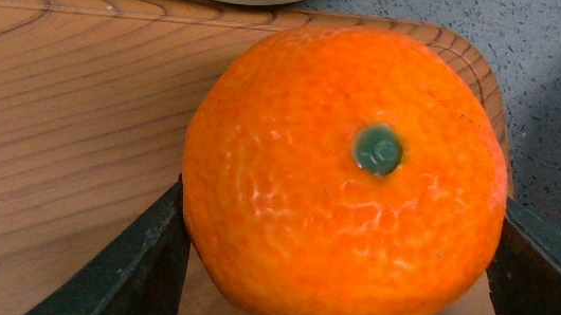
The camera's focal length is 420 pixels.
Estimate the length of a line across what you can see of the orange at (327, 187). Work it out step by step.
True size ≈ 6.2 cm
Edge pixels: (200, 256), (480, 105)
Size in pixels = √((480 - 200)² + (256 - 105)²) = 318 px
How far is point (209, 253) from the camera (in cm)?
7.7
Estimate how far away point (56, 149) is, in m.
0.130
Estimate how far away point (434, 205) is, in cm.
7.0
